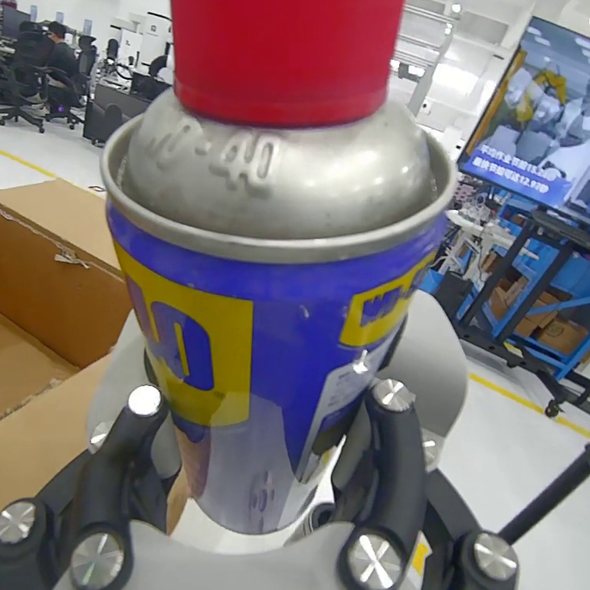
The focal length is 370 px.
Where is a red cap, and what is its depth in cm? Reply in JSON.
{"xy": [286, 19], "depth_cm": 4.4}
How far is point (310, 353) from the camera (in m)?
0.066
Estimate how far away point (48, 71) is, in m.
3.647
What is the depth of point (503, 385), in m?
2.224
